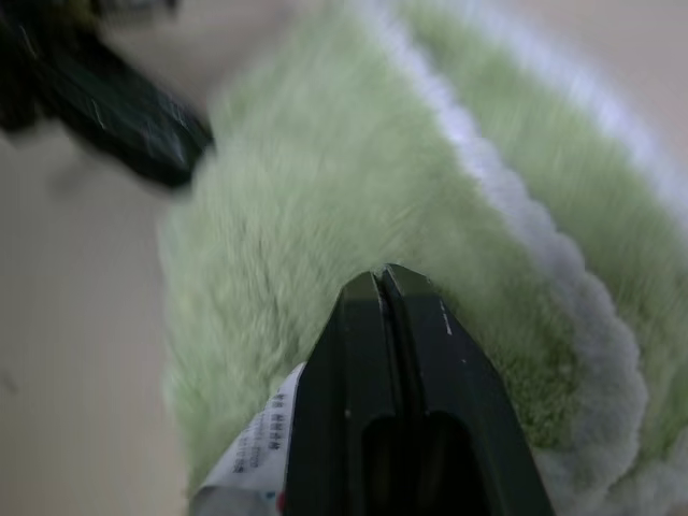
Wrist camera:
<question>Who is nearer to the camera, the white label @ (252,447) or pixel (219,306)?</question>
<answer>the white label @ (252,447)</answer>
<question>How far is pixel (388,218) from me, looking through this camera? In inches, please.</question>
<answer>4.1 in</answer>
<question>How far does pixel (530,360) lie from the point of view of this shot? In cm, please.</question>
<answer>7.7 cm</answer>
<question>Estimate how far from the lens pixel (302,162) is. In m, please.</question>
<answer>0.115 m</answer>
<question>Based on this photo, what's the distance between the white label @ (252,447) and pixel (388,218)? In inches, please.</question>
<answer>2.3 in</answer>
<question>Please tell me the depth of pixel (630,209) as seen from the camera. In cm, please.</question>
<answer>8.4 cm</answer>
